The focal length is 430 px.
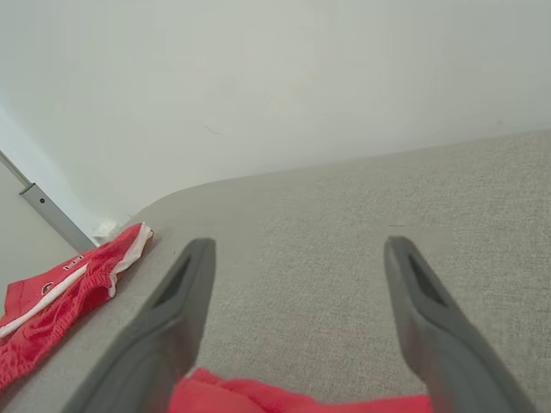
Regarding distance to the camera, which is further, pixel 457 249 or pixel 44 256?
pixel 44 256

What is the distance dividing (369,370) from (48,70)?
871mm

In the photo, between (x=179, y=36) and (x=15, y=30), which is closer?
(x=179, y=36)

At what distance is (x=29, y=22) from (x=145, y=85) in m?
0.261

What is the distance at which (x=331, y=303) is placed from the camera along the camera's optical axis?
25.7cm

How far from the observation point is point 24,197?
3.444 feet

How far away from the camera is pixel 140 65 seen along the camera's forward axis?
71.1 cm

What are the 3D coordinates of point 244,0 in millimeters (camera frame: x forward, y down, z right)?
(539, -260, -38)

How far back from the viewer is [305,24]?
0.515 metres

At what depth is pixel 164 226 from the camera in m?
0.496

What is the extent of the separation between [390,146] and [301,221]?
26.2 centimetres

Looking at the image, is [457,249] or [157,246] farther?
[157,246]

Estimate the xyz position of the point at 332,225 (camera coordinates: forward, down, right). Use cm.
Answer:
(32.5, 1.4, 4.4)

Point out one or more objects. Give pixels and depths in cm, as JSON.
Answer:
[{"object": "shorts", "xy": [36, 327], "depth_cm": 41.2}]

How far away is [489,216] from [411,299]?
0.646 feet

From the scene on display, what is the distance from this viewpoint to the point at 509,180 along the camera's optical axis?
27.1 cm

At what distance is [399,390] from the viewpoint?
0.192 meters

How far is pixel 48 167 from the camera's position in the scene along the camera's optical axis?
1091 mm
